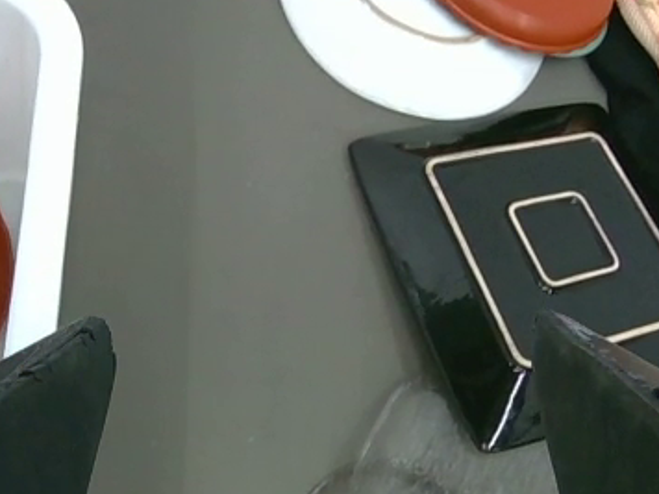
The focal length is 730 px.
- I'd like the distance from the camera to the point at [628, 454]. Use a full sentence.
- The point at [628, 454] appears at a camera distance of 4.0 inches.
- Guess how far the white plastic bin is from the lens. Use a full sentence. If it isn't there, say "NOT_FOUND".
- From the lens, the white plastic bin is about 10.5 inches away.
